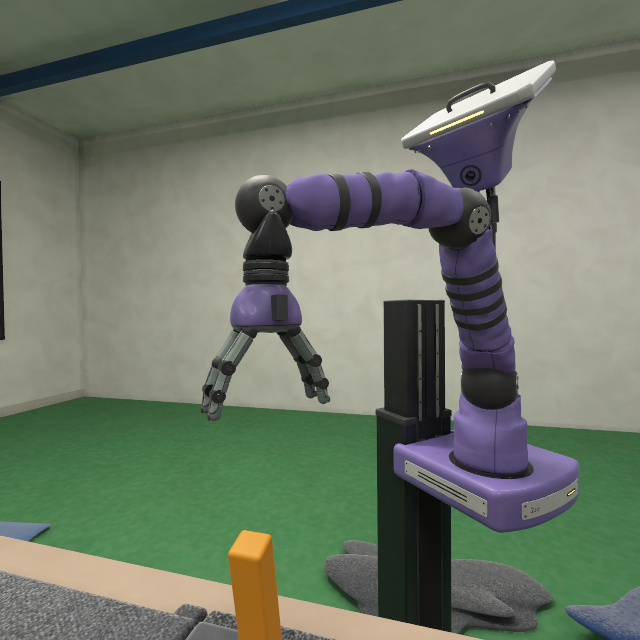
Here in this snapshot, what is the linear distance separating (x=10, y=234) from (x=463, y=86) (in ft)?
18.729

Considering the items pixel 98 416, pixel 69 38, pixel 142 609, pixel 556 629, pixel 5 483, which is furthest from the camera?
pixel 98 416

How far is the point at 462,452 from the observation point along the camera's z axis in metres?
0.745

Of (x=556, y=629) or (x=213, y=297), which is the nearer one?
(x=556, y=629)

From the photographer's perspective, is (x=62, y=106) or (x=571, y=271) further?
(x=62, y=106)

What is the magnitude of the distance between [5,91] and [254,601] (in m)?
5.607

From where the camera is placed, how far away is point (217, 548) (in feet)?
6.168

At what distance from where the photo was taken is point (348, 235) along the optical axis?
14.173 feet

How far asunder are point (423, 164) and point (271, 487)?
144.50 inches

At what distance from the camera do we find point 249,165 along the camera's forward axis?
464.9 cm

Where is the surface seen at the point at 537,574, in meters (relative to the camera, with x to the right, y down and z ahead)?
(1.017, 1.190, 1.669)

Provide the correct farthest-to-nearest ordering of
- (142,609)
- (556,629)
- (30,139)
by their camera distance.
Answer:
(30,139), (556,629), (142,609)

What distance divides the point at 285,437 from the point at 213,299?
2223mm

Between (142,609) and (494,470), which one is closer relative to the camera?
(142,609)

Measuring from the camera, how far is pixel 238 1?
3045 mm

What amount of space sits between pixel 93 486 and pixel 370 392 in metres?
2.841

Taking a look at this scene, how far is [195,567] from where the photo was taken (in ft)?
5.711

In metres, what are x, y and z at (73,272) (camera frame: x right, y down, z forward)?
(-3.666, -0.706, 5.307)

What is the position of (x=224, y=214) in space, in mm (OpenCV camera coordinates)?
(-1274, -1407, 4761)

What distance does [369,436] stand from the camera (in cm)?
355.3

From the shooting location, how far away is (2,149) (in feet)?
14.468

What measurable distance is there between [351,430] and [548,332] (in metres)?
2.324

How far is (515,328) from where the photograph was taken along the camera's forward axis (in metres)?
3.854
